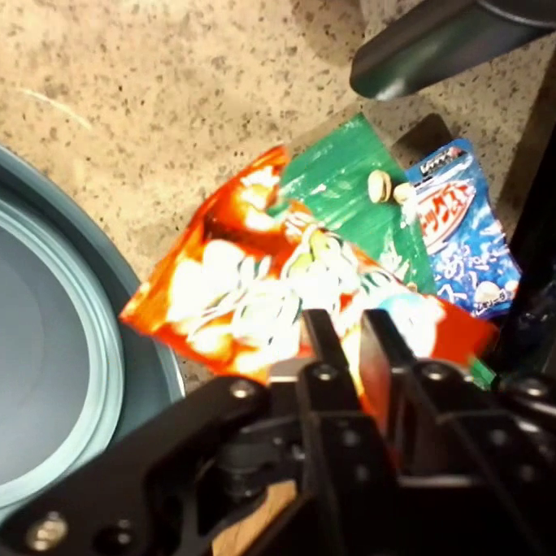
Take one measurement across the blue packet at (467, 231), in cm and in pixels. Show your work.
Real size ≈ 4.6 cm
Opposite edges: (425, 247), (497, 220)
Size in the image = √((497 − 425)² + (247 − 220)²) = 77 px
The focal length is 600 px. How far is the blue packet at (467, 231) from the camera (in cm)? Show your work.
Distance from the camera = focal length × real size ÷ size in the image = 600 × 4.6 ÷ 77 = 35.8 cm
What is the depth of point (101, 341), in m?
0.306
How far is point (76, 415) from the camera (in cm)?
33.0
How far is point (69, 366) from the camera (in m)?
0.334
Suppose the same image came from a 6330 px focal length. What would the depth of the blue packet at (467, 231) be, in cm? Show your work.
Distance from the camera = focal length × real size ÷ size in the image = 6330 × 4.6 ÷ 77 = 378.2 cm
